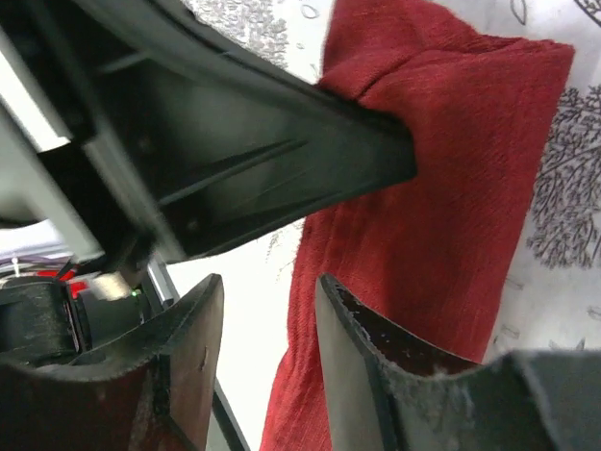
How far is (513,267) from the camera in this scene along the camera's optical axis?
12.6 centimetres

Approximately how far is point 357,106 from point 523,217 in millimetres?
54

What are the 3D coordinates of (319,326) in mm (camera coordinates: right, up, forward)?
(6, -33, 137)

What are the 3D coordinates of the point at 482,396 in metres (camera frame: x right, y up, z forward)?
(0.017, -0.016, 0.039)

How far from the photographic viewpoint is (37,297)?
34.6 cm

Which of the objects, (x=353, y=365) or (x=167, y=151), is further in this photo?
(x=167, y=151)

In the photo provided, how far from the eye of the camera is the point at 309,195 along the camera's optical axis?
132mm

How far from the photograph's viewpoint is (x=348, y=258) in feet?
0.519

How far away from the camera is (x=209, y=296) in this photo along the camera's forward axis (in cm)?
11.4

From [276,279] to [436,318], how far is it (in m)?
0.115

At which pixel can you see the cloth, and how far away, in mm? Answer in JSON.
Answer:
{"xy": [437, 186], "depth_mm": 117}

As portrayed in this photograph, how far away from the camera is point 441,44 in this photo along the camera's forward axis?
0.103m

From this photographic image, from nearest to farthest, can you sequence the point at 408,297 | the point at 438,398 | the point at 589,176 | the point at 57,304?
the point at 438,398
the point at 589,176
the point at 408,297
the point at 57,304

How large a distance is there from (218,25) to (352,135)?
0.503 ft

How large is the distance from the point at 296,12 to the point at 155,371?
16.4 cm

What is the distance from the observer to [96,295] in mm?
388

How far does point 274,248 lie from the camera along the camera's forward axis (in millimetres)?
225

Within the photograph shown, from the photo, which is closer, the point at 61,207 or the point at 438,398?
the point at 438,398
